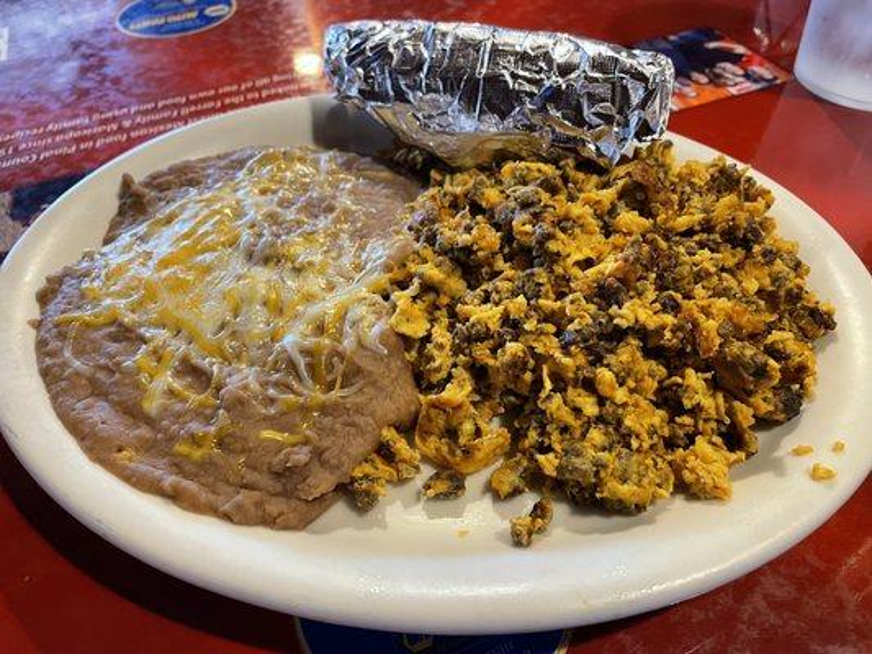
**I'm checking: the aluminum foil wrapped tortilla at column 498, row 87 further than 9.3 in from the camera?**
yes

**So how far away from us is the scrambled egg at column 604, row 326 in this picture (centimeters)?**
It's about 36.4 cm away.

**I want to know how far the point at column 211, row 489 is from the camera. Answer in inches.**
The camera is 14.0 in from the point at column 211, row 489.

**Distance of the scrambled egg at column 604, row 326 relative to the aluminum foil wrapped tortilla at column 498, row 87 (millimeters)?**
approx 119 mm

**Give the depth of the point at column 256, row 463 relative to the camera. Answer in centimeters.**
35.9 cm, roughly.

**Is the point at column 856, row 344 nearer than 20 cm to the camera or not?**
no

